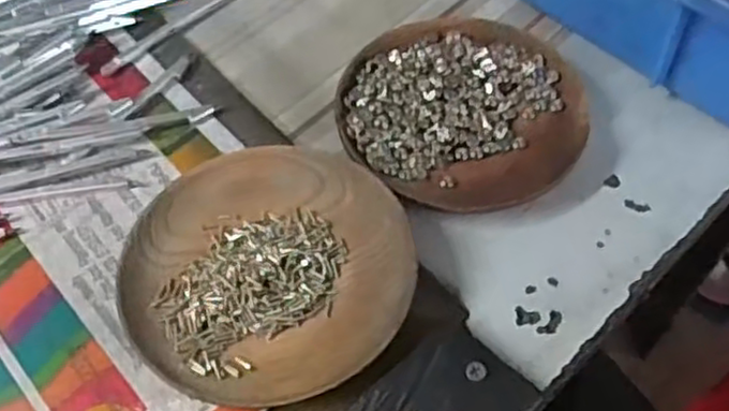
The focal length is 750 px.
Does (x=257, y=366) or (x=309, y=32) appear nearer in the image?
(x=257, y=366)

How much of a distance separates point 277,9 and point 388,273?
0.619ft

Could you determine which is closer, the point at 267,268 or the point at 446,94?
the point at 267,268

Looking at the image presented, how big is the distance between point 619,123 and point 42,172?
274mm

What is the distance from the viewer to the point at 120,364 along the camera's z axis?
0.300m

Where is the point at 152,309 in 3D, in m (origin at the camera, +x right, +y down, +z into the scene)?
(-0.083, 0.041, 0.301)

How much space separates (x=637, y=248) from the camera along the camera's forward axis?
0.326 m

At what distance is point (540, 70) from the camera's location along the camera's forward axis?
367 mm

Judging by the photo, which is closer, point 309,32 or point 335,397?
point 335,397

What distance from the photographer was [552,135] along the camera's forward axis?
348 mm

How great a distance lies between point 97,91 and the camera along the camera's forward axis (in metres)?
0.378

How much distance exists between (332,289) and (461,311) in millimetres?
54

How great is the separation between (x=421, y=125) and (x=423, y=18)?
0.290 ft

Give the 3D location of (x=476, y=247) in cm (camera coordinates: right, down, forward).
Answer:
(4.9, 1.8, 32.8)

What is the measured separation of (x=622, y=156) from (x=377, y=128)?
0.117 m

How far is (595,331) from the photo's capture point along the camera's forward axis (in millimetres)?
306

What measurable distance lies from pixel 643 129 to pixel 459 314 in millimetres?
138

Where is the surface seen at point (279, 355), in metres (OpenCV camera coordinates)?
(-0.033, 0.057, 0.291)

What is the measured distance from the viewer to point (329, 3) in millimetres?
421

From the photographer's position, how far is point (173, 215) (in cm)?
32.5

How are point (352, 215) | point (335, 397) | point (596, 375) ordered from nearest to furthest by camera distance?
point (335, 397)
point (352, 215)
point (596, 375)

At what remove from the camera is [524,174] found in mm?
337

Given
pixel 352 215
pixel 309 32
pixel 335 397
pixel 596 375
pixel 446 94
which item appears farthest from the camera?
pixel 596 375
